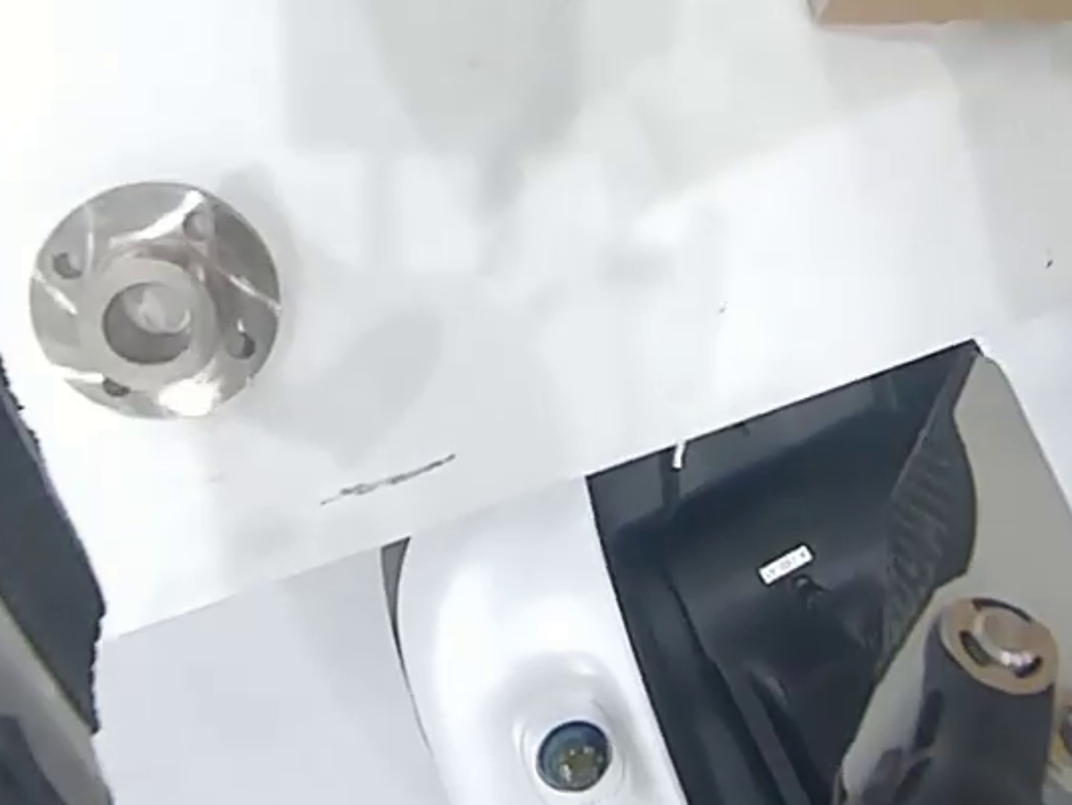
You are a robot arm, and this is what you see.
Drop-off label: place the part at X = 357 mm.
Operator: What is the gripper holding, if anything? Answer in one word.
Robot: Nothing
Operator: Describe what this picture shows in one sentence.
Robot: A round silver metal flange with four holes around its center sits on a white surface, near a glossy printed sheet with white and black areas and some dark parts at the lower edges.
Operator: For my lab report, what is the width of the small round metal flange at (157,302)? [millimeters]
Robot: Approx. 57 millimetres.
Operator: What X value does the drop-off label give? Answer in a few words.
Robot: 357 mm
Operator: Could you estimate how far the small round metal flange at (157,302) is from the camera? [millimeters]
Robot: Approx. 218 millimetres.
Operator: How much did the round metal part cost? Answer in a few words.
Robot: Can't tell from the photo.
